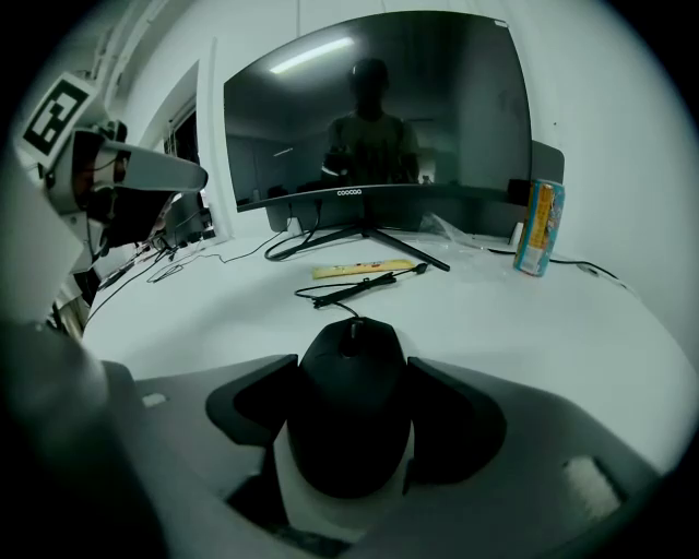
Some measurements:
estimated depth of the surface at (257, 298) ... 7.8 in
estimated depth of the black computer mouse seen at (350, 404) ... 3.0 in
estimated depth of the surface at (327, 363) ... 3.8 in
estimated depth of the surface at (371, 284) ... 7.7 in
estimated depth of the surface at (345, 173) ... 10.0 in
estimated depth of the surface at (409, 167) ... 8.7 in
